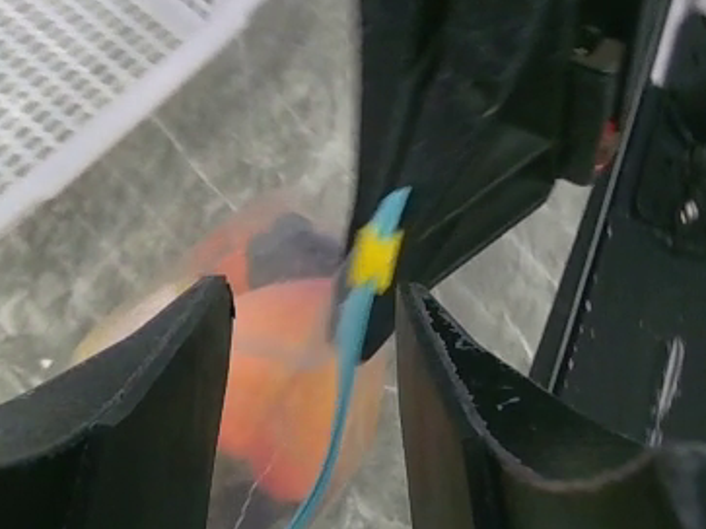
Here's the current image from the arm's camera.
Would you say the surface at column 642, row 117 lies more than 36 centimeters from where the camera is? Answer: yes
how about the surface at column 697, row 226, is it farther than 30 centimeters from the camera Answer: yes
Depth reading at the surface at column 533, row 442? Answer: approximately 7.7 centimeters
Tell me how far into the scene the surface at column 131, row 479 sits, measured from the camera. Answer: approximately 8.3 centimeters
